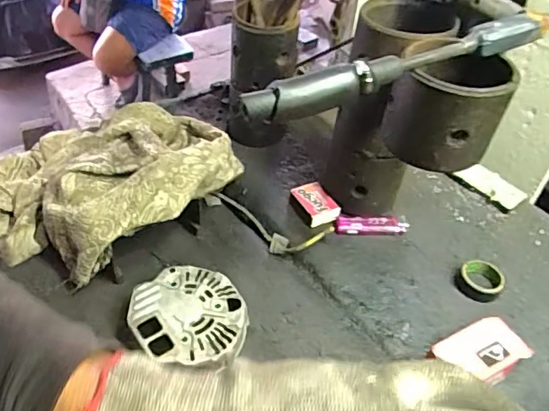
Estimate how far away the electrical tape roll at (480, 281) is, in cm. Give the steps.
Opposite edges: (454, 280), (505, 280)
True span ≈ 5.2 cm
Span in the image = 505 - 454 = 51 px
Focal length ≈ 500 px
Distance from the camera = focal length * true span / span in the image = 500 * 5.2 / 51 = 51.0 cm
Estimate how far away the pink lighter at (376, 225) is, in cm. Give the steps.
Opposite edges: (334, 225), (409, 227)
True span ≈ 8.5 cm
Span in the image = sqrt((409 - 334)^2 + (227 - 225)^2) = 75 px
Distance from the camera = focal length * true span / span in the image = 500 * 8.5 / 75 = 56.7 cm
